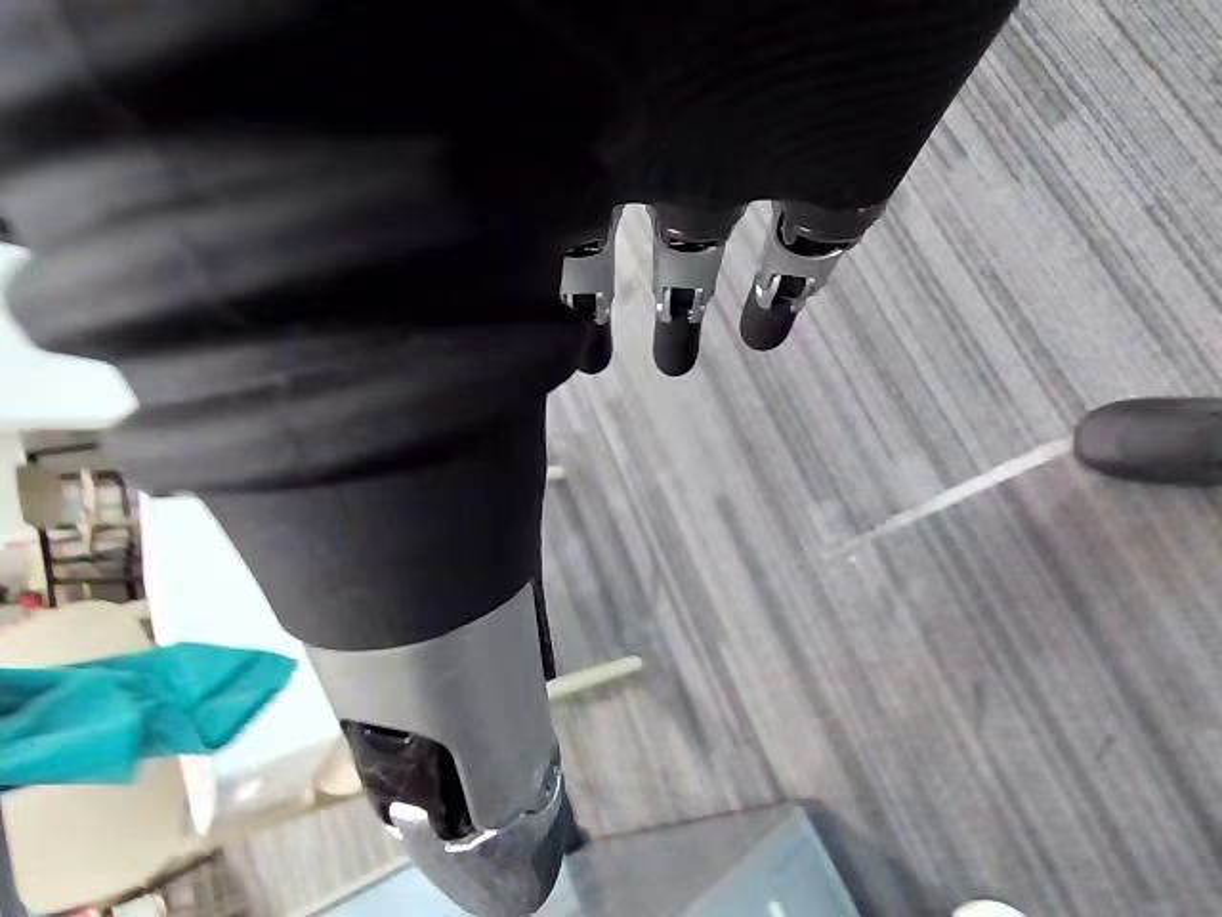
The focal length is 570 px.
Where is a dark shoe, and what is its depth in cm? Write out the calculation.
Pixel: (1156, 440)
Endpoints: (1148, 400), (1148, 482)
Apparent size = 482 − 400 = 82 px
True size ≈ 6.8 cm
Depth = focal length × true size / apparent size = 570 × 6.8 / 82 = 47.3 cm
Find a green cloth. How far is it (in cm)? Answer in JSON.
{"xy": [79, 725], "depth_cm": 49.5}
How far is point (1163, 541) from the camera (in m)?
0.482
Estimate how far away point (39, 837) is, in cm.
73.2
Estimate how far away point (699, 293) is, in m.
0.161
